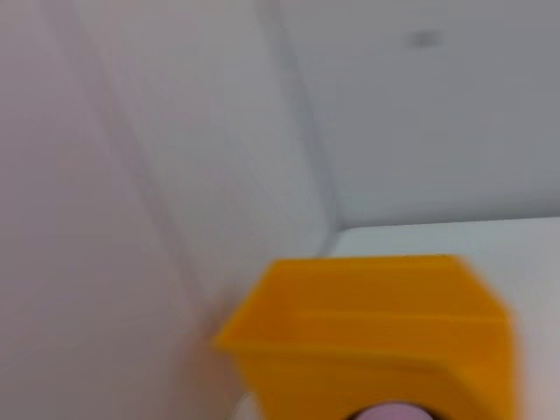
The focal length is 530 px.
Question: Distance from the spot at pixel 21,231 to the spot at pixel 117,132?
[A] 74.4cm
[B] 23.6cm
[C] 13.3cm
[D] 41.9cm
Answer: C

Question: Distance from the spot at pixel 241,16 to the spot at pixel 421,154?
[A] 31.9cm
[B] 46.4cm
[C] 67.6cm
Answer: A

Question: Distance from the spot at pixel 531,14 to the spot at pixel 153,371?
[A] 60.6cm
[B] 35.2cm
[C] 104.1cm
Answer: A

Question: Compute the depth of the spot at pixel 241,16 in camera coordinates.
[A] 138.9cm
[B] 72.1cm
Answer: B

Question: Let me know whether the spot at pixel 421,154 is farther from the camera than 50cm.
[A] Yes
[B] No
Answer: A

